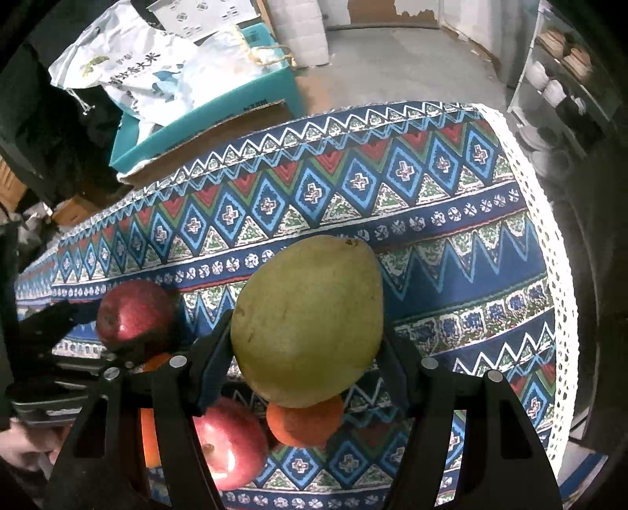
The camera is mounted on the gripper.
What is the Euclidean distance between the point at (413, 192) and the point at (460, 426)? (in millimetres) ~175 millimetres
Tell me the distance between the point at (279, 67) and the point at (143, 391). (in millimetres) ~380 millimetres
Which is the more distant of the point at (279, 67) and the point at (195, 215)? the point at (279, 67)
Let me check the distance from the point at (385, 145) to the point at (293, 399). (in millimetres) ~178 millimetres
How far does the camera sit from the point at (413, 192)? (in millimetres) ~163 millimetres
